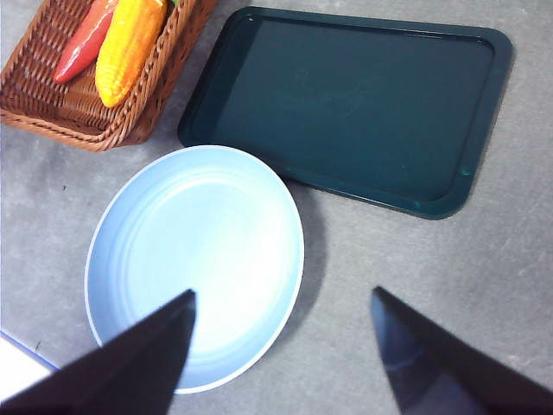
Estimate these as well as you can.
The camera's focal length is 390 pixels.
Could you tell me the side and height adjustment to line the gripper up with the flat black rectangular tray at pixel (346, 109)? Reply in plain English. Adjust 5.3 centimeters to the right and 2.9 centimeters up.
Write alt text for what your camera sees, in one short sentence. A round pale blue plate, a dark rectangular tray and a wicker basket of vegetables sit on a grey surface, with blurry gripper fingers in front.
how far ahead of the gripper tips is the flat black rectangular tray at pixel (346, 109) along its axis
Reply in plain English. It's 23.6 centimeters.
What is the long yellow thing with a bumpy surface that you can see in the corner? An ear of corn, possibly a toy one
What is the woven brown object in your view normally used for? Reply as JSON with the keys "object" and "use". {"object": "wicker basket", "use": "holding or carrying items such as food"}
